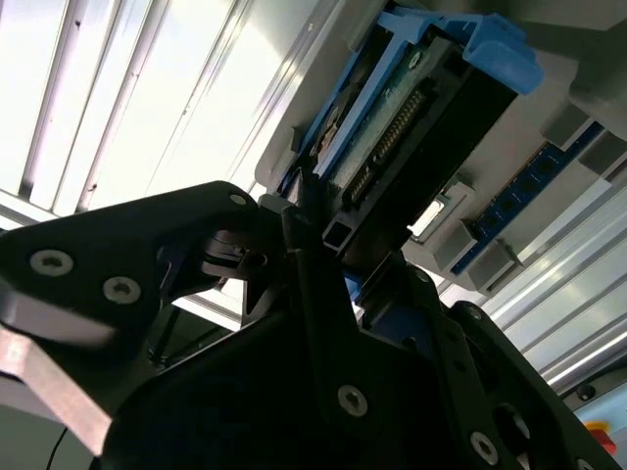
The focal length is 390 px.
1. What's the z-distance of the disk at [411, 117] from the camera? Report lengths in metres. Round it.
0.11 metres
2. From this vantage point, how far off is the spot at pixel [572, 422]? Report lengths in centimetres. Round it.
9 centimetres
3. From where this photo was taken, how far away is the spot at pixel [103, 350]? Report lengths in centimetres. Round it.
6 centimetres
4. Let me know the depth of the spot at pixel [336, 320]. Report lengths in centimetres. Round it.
8 centimetres
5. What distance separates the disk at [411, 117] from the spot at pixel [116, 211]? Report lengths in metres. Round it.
0.08 metres
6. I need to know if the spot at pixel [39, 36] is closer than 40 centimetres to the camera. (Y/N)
Y
